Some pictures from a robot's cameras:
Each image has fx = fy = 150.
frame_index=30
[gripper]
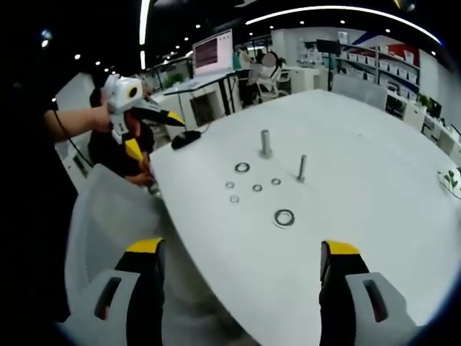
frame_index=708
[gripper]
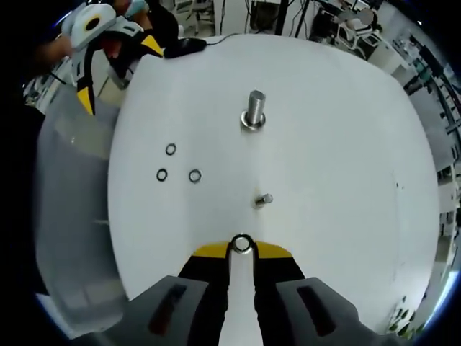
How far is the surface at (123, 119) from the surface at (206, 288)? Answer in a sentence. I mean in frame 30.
The distance from the surface at (123, 119) to the surface at (206, 288) is 35.4 cm.
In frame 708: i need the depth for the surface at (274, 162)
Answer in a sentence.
Along the camera's viewing axis, the surface at (274, 162) is 20.8 cm out.
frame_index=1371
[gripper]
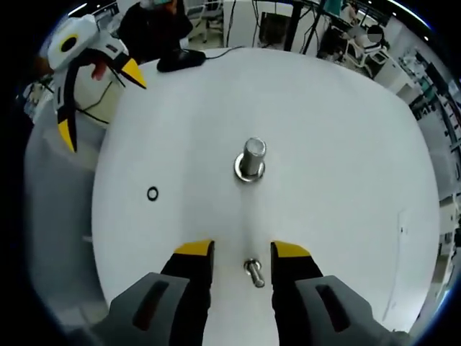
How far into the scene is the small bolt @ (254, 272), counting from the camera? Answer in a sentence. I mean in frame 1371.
From where the picture was taken, the small bolt @ (254, 272) is about 12.4 cm away.
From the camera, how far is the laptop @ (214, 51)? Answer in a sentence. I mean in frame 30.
From the lens, the laptop @ (214, 51) is about 61.1 cm away.
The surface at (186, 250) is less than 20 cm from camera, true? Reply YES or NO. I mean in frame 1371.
YES
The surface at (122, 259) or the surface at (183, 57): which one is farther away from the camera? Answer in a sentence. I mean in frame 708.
Of the surface at (122, 259) and the surface at (183, 57), the more remote from the camera is the surface at (183, 57).
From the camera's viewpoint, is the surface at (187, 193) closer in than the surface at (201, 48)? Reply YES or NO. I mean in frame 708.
YES
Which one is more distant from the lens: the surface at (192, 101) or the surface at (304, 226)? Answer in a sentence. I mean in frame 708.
From the camera's viewpoint, the farther of the surface at (192, 101) and the surface at (304, 226) is the surface at (192, 101).
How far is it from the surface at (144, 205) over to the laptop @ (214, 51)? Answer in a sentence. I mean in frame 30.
The surface at (144, 205) and the laptop @ (214, 51) are 80.4 cm apart.
